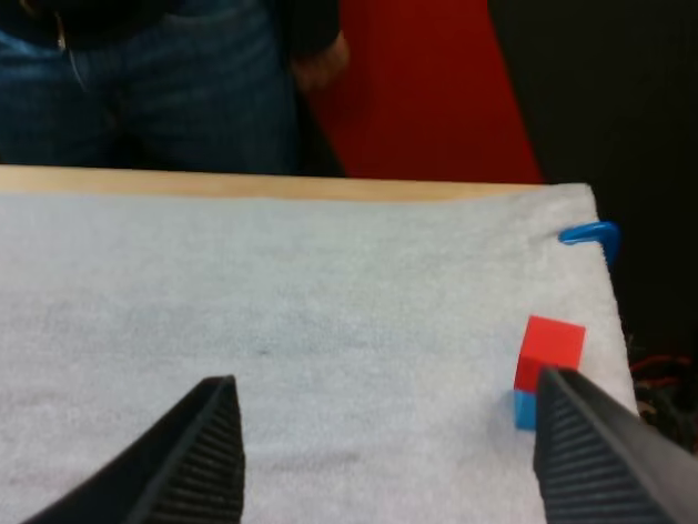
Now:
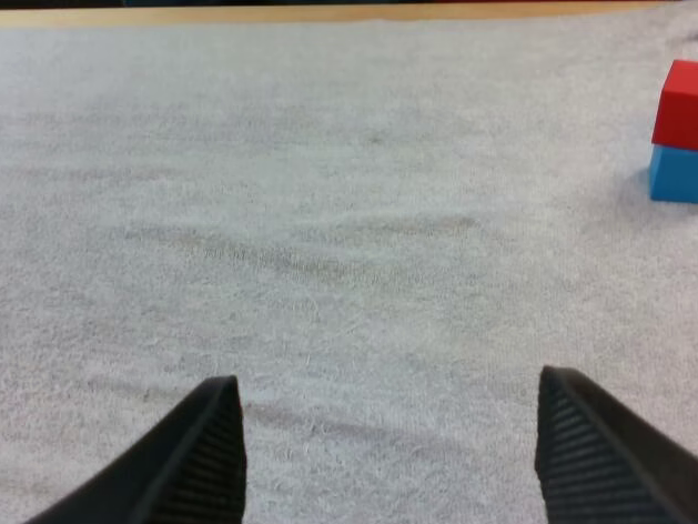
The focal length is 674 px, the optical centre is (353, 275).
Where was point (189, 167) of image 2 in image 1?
[73, 387]
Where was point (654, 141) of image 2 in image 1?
[516, 386]
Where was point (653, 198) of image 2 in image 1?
[517, 426]
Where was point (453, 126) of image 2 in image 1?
[338, 335]
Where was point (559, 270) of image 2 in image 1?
[438, 516]
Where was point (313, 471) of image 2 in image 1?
out of view
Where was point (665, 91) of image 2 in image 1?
[523, 354]
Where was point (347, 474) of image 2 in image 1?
out of view
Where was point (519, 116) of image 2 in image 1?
[399, 324]
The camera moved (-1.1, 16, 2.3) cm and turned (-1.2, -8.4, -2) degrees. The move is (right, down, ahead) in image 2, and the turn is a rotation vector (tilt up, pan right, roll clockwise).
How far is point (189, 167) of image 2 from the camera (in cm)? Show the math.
Match in image 1: (73, 387)
Lens distortion: small
Without the rotation = (73, 387) rotated by (1.2, 8.4, 2) degrees = (180, 360)
Shift in y = 360 - 167 = 193 px
Pixels from centre = 360 - 275 = 85 px
Depth = (focal length × move down - pixels from centre × move ahead) / shift = (674 × 16 - 85 × 2.3) / 193 = (10784 - 195.5) / 193 = 10588.5 / 193 = 54.9 cm
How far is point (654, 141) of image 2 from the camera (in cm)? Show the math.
Match in image 1: (516, 386)
Lens distortion: small
Without the rotation = (516, 386) rotated by (1.2, 8.4, 2) degrees = (620, 384)
Shift in y = 384 - 141 = 243 px
Pixels from centre = 384 - 275 = 109 px
Depth = (focal length × move down - pixels from centre × move ahead) / shift = (674 × 16 - 109 × 2.3) / 243 = (10784 - 250.7) / 243 = 10533.3 / 243 = 43.3 cm
